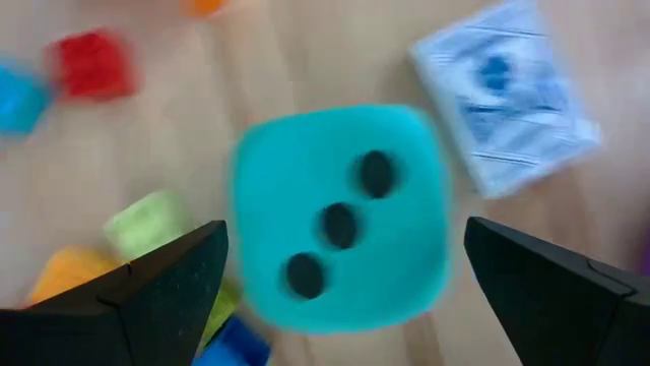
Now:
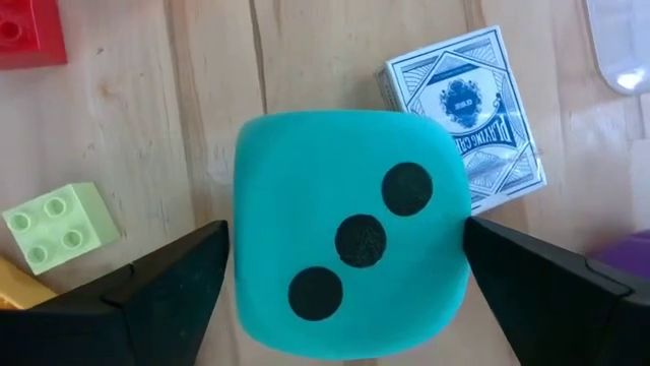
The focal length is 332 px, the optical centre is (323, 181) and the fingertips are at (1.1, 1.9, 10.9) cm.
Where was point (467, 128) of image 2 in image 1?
[504, 99]
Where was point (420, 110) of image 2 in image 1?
[454, 86]
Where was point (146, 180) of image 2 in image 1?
[208, 182]
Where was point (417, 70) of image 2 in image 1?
[447, 48]
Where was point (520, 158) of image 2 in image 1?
[567, 121]
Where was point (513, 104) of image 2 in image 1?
[552, 69]
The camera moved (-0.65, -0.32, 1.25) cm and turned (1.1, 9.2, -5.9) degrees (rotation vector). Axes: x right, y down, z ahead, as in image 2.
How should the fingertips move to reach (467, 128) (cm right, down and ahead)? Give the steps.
Match in image 1: (504, 99)
Lens distortion: small
Without the rotation = (504, 99) rotated by (-1.1, -9.2, 5.9) degrees = (446, 126)
Disparity in x = 446 - 467 = -21 px
Pixels from centre = 446 - 323 = 123 px
Depth = (focal length × move right - pixels from centre × move ahead) / disparity = (332 × (-0.65) - 123 × 1.25) / (-21) = (-215.8 - 153.75) / (-21) = -369.55 / (-21) = 17.6 cm
Right of the camera = (x - centre x) × depth / focal length = (467 - 323) × 17.6 / 332 = 7.6 cm
Down from the camera = (y - centre y) × depth / focal length = (128 - 181) × 17.6 / 332 = -2.8 cm
Offset = (right, down, depth) - fingertips = (7.6, -2.8, 17.6) - (1.1, 1.9, 10.9) = (6.5, -4.7, 6.7) cm
Would the fingertips close on that exact spot? no
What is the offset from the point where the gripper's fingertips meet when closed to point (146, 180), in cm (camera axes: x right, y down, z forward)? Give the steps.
Match in image 1: (208, 182)
Lens distortion: small
Without the rotation = (208, 182) rotated by (-1.1, -9.2, 5.9) degrees = (145, 173)
Disparity in y = 173 - 180 = -7 px, too small to triangulate
Depth by eye ≈ 17.5 cm
Right of the camera = (x - centre x) × depth / focal length = (146 - 323) × 17.5 / 332 = -9.3 cm
Down from the camera = (y - centre y) × depth / focal length = (180 - 181) × 17.5 / 332 = -0.1 cm
Offset = (right, down, depth) - fingertips = (-9.3, -0.1, 17.5) - (1.1, 1.9, 10.9) = (-10.4, -2.0, 6.6) cm
Would the fingertips close on that exact spot? no
